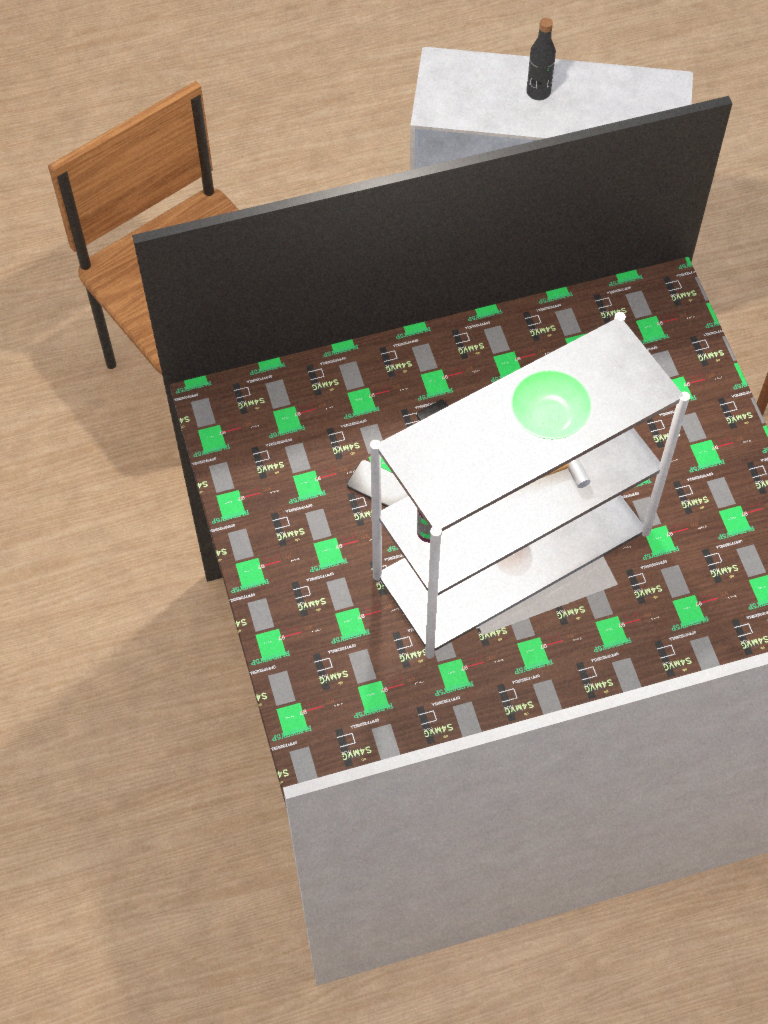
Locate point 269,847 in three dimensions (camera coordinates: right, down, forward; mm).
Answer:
(-273, 800, 4116)

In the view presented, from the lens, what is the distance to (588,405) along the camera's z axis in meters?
2.942

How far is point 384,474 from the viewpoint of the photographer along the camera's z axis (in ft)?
11.478

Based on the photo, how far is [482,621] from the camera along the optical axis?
333.8cm

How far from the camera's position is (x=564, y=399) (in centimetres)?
298.0

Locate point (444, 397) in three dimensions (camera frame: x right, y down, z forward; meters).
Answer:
(0.126, -0.239, 3.594)

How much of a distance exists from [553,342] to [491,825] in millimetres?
1045

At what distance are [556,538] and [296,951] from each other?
125.1 cm

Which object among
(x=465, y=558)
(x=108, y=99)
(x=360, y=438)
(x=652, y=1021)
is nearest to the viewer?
(x=465, y=558)

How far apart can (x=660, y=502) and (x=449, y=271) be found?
0.640 m

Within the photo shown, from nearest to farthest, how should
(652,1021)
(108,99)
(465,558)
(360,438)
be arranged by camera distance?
1. (465,558)
2. (360,438)
3. (652,1021)
4. (108,99)

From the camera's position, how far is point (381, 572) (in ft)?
11.076

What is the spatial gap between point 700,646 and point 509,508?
1.606ft

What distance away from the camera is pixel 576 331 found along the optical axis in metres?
3.671

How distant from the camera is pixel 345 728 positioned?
3251mm

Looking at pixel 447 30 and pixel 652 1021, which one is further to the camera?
pixel 447 30

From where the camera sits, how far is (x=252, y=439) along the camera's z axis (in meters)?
3.548

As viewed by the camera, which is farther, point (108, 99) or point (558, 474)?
point (108, 99)

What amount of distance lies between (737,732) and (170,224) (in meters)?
2.060

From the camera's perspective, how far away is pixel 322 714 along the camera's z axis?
10.710ft

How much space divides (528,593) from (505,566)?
7.3cm

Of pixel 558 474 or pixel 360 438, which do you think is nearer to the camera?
pixel 558 474

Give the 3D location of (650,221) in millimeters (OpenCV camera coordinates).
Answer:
(556, -606, 3602)
